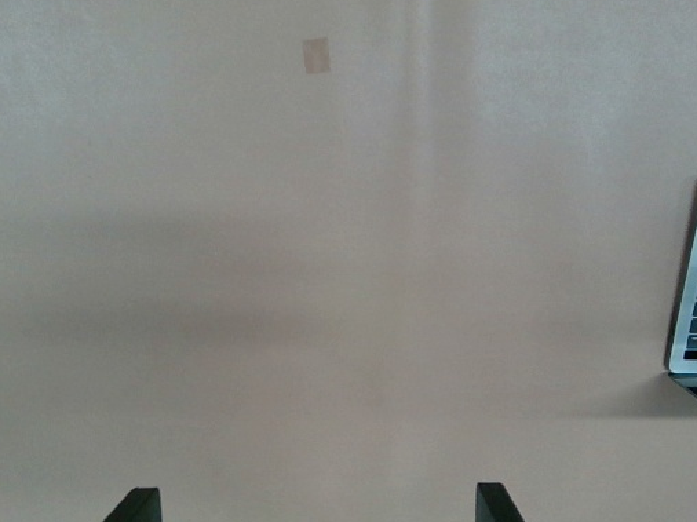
i need the depth for the spot at (642, 145)
Report lengths in cm. Answer: 50.6
The spot at (580, 457) is how far from the camera in cm? Answer: 59.1
Which object has the greater depth, the spot at (515, 419) or the spot at (7, 8)? Answer: spot at (515, 419)
Along the viewing direction, how far away is the spot at (690, 42) in cm? Answer: 48.4
Distance from the spot at (642, 145) to the spot at (690, 42) in cm? Answer: 9.4
What distance is the spot at (624, 259) from the camera at in cm? Answer: 53.4
Estimate the camera's range to the spot at (580, 226). Report lengths in cm. Answer: 52.6
